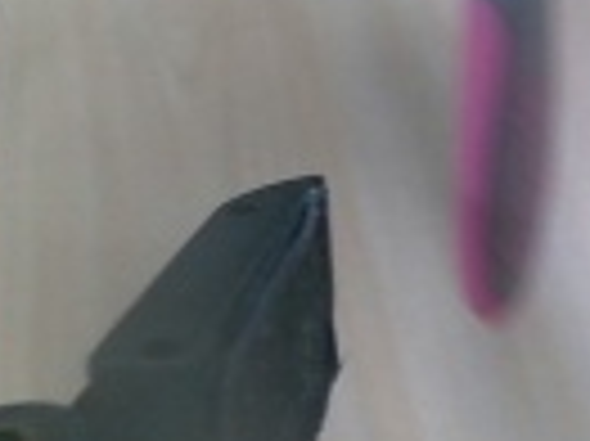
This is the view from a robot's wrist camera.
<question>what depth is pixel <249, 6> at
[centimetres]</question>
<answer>Depth: 31.2 centimetres.</answer>
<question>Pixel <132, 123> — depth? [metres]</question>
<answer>It's 0.303 metres away.</answer>
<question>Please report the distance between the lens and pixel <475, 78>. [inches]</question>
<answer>Approximately 9.8 inches.</answer>
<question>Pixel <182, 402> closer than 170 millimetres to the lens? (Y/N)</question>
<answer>Y</answer>
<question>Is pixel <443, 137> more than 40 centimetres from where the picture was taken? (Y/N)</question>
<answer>N</answer>
